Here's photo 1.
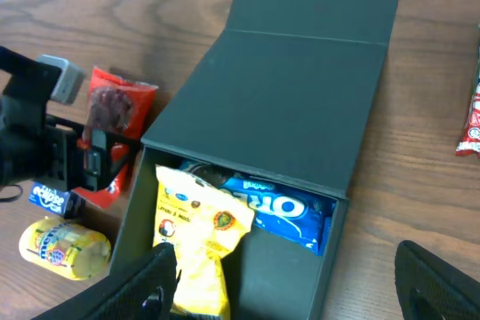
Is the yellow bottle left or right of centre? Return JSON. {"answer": "left"}
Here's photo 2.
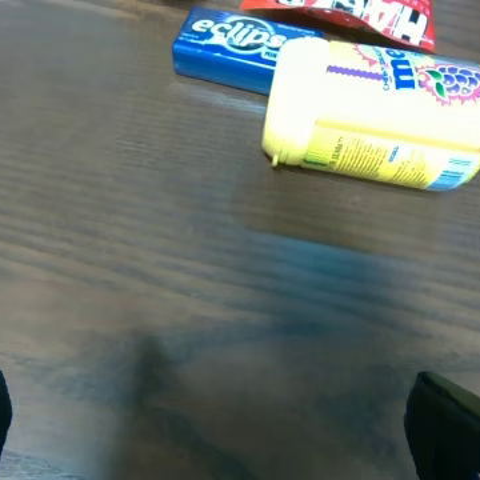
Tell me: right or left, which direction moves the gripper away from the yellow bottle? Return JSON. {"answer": "left"}
